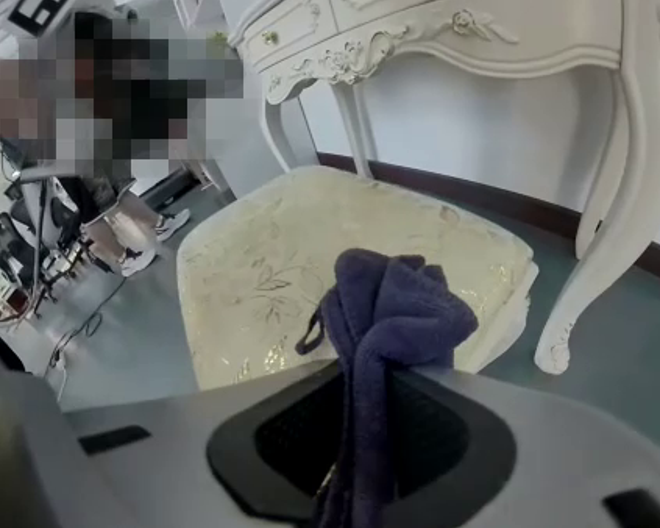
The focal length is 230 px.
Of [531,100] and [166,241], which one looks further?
[166,241]

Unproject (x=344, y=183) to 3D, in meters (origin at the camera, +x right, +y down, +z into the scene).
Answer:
(0.015, -0.093, 0.261)

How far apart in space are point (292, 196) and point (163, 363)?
854 mm

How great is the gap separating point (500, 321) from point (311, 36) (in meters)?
0.555

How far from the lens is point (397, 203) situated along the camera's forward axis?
0.662 feet

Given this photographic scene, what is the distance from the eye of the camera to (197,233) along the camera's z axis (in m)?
0.294

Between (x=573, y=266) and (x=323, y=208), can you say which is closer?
(x=323, y=208)

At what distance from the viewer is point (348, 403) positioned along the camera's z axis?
0.096 metres

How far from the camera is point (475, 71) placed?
7.11 inches

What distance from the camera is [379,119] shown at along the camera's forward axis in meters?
0.877

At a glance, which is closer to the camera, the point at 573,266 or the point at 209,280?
the point at 209,280

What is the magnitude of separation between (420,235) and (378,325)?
0.315 ft

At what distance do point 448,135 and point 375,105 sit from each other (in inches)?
14.09

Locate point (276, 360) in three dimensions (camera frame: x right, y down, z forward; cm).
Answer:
(-3.3, 5.8, 13.9)

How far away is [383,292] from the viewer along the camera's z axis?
0.107 m

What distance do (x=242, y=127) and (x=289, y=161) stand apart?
1.881ft

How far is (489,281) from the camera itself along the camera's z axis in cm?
13.2

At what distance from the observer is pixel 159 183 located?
6.720 feet

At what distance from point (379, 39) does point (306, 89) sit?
1090 mm

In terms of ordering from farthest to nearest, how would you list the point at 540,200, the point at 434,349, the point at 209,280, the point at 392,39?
the point at 540,200 → the point at 392,39 → the point at 209,280 → the point at 434,349

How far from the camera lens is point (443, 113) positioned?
2.101 feet

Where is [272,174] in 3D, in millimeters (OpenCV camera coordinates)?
(-357, -532, 1349)

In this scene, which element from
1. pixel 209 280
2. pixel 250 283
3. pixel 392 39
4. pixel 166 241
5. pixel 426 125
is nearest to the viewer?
pixel 250 283
